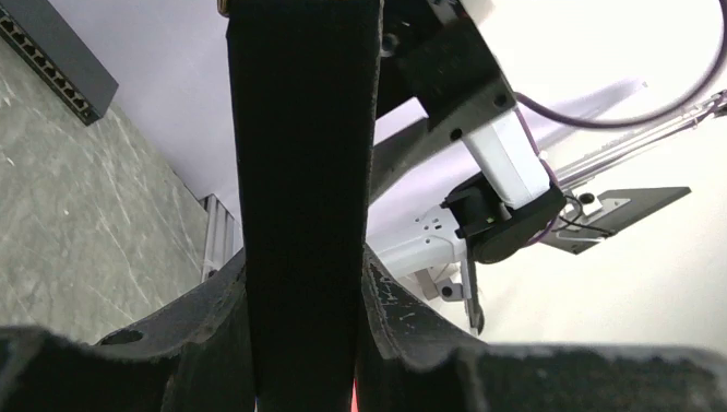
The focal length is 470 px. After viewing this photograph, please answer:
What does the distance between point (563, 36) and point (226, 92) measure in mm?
594

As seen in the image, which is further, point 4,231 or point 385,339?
point 4,231

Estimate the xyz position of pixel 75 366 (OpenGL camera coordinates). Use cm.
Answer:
(-2.4, -1.3, -3.7)

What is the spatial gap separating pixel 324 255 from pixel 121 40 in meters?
0.699

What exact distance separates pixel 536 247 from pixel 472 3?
1.107 m

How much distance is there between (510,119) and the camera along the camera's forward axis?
459 millimetres

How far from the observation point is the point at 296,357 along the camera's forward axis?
111mm

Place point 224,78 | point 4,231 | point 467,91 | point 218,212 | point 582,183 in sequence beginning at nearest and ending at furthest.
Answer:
point 467,91 → point 4,231 → point 224,78 → point 218,212 → point 582,183

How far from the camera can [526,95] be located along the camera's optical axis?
0.893 m

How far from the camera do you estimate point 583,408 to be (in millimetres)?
33

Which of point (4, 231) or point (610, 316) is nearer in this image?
point (4, 231)

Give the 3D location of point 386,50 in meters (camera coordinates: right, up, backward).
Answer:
(0.014, 0.096, -0.289)

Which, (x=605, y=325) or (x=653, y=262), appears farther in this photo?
(x=605, y=325)

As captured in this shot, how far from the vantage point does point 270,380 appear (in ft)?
0.374

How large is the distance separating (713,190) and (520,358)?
4.901ft

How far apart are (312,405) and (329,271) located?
0.041 metres

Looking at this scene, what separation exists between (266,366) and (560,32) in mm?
885

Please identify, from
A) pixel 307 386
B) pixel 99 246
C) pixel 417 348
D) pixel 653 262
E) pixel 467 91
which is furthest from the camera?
pixel 653 262

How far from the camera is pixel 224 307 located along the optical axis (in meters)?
0.089

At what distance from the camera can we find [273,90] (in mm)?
79

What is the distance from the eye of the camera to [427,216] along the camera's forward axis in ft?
1.925

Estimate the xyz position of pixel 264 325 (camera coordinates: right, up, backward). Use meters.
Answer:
(-0.022, -0.027, -0.105)

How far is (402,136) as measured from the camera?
0.281 m
